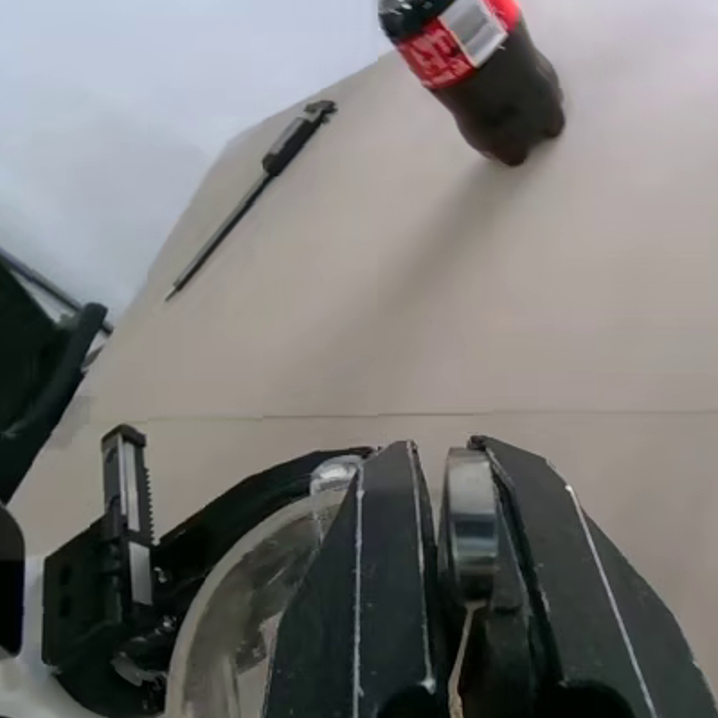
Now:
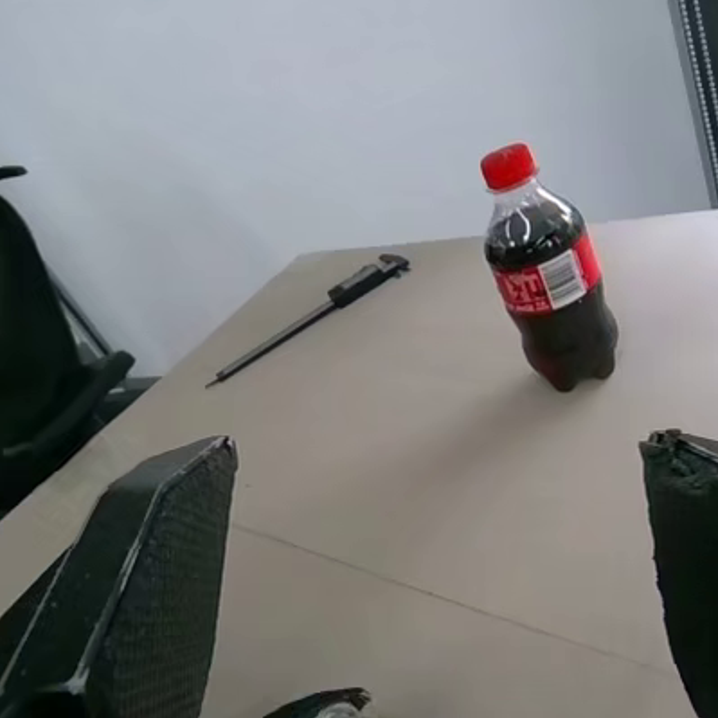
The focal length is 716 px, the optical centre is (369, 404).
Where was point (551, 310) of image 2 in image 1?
[472, 69]
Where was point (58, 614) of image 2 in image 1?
on the gripper
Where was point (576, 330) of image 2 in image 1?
[507, 85]
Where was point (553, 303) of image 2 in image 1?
[472, 59]
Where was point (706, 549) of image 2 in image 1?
on the gripper
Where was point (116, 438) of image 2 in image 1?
[96, 381]
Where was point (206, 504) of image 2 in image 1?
on the gripper
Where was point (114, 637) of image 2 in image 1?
on the gripper
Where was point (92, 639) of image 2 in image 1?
on the gripper
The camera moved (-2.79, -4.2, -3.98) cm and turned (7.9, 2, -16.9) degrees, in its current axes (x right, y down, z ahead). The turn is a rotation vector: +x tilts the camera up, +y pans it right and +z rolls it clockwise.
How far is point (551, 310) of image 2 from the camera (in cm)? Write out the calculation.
In image 1: (472, 69)
Lens distortion: small
Corrected for the turn = (472, 69) rotated by (-7.9, -2, 16.9) degrees = (516, 221)
Shift in y = 221 - 310 = -89 px
Pixels from centre = 221 - 404 = -183 px
Depth = (focal length · move down - pixels from centre · move ahead) / shift = (716 · (-4.2) - (-183) · (-3.98)) / (-89) = (-3007.2 - 728.34) / (-89) = -3735.54 / (-89) = 42.0 cm
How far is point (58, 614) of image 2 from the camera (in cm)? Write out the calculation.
In image 1: it moves with the camera, so can't triangulate
Depth ≈ 6.1 cm
